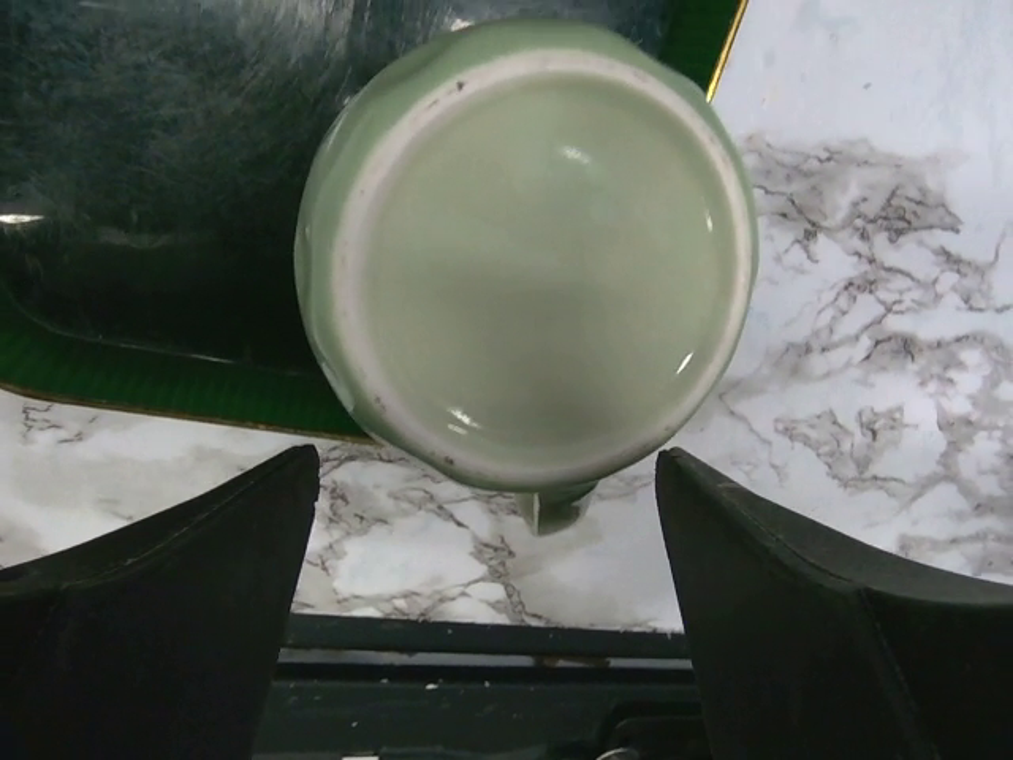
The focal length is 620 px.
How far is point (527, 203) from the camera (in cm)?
9.7
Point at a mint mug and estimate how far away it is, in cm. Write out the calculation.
Pixel: (526, 238)
Endpoints: (401, 446), (650, 57)
Size in the image = sqrt((650 - 401)**2 + (446 - 57)**2) = 462 px
True size ~ 7.3 cm
Distance = focal length * true size / size in the image = 620 * 7.3 / 462 = 9.8 cm
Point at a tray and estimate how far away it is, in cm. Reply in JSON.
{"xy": [163, 125], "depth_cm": 15.8}
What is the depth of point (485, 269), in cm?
9.9
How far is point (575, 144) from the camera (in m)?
0.095
